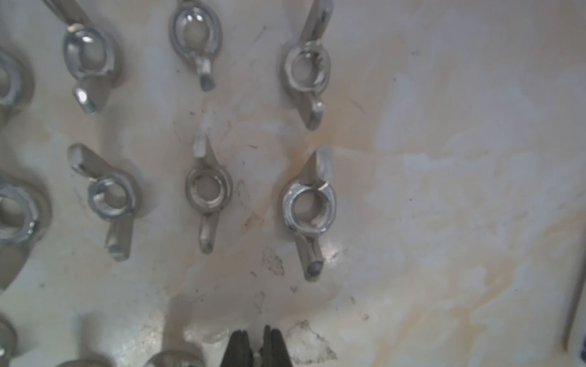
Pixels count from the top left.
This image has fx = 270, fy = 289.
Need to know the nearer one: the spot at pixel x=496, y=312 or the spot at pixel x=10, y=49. The spot at pixel x=10, y=49 is in front.
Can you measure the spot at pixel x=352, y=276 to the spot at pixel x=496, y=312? Looks like 2.5 inches.
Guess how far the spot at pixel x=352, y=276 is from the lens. Maybe 4.2 inches.
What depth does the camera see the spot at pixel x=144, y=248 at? It's 3.4 inches away.
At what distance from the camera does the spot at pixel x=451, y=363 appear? It's about 4.9 inches away.
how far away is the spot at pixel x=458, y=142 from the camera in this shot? Roughly 4.1 inches from the viewpoint.
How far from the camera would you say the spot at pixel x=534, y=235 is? It's roughly 4.7 inches from the lens.
